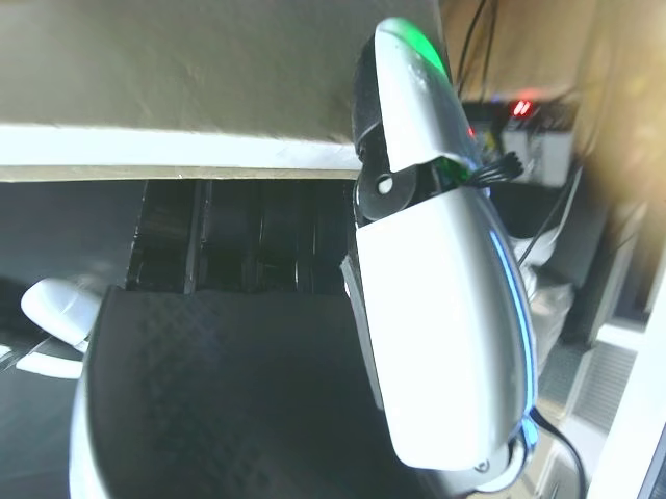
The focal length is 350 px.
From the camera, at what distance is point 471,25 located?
1.811ft

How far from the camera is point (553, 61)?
0.474m

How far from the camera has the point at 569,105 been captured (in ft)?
1.542

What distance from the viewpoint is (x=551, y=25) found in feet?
1.577

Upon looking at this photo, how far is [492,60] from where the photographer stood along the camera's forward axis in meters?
0.525

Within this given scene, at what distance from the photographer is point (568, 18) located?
0.473 m

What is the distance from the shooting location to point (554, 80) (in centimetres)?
47.2
